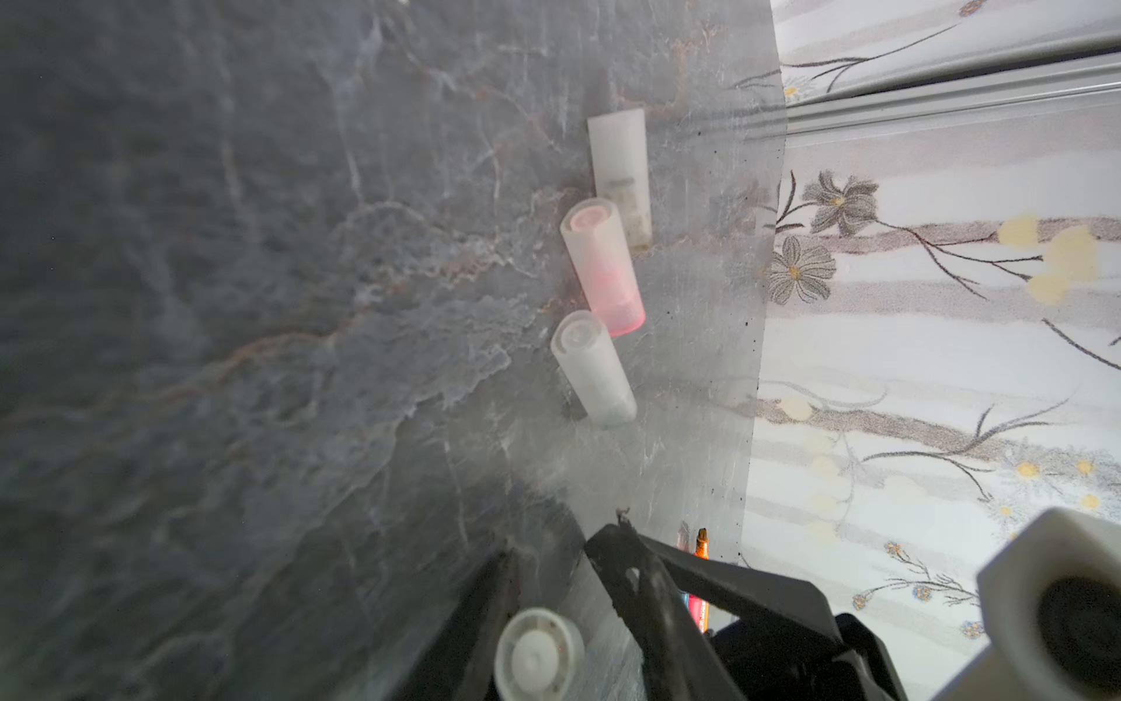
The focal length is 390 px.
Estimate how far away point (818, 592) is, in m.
0.136
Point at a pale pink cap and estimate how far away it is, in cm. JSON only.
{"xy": [593, 235], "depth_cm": 9.8}
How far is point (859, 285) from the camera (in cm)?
57.6
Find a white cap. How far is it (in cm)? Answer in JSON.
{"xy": [539, 655], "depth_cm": 7.9}
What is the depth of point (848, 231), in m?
0.577
